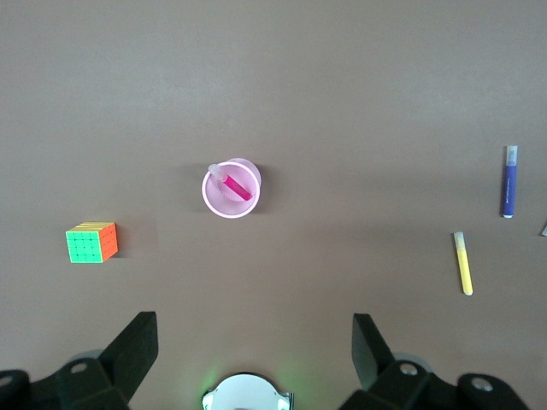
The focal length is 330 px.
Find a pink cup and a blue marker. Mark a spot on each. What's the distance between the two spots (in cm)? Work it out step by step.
Pink cup: pixel (223, 201), depth ≈ 58.2 cm
Blue marker: pixel (509, 187), depth ≈ 58.7 cm
Difference across the image ≈ 51.0 cm
Depth difference = 58.7 - 58.2 = 0.5 cm
Distance = √(difference across the image² + depth difference²) = √(51.0² + 0.5²) = 51.0 cm
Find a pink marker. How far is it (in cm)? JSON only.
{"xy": [215, 170], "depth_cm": 49.4}
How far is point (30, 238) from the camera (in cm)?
64.4
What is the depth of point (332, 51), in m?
0.551
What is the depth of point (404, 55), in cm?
55.0
